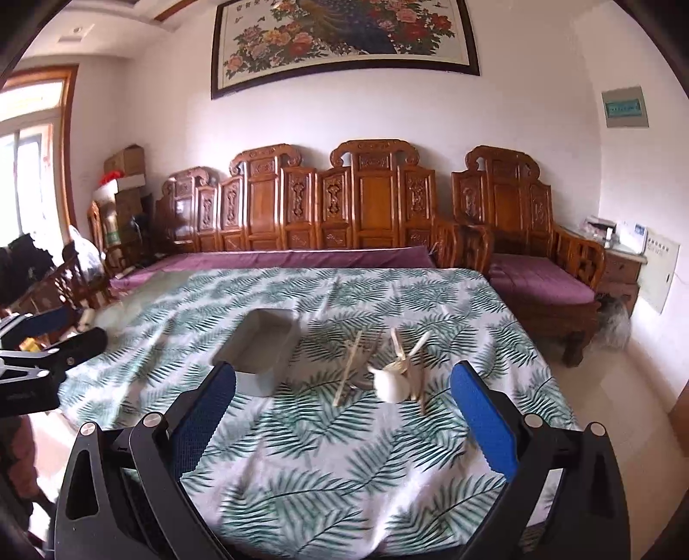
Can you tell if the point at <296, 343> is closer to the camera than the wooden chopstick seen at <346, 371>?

nope

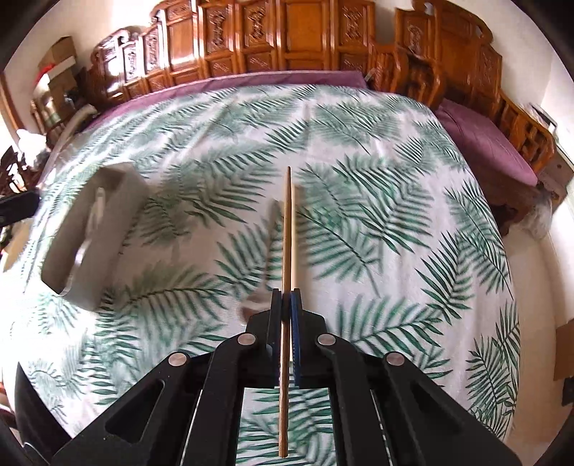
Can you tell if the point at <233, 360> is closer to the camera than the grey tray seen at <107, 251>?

yep

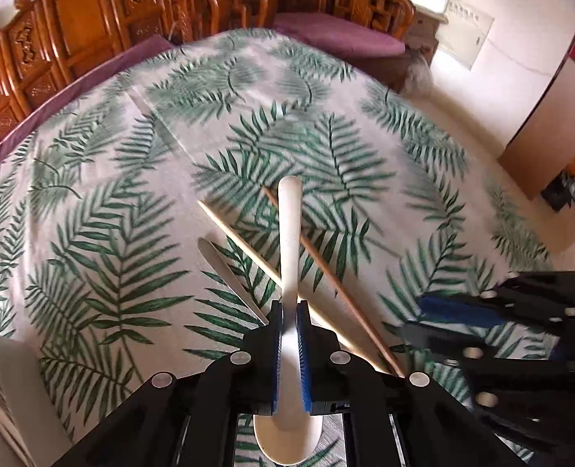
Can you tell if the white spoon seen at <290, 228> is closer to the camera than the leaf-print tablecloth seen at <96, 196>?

yep

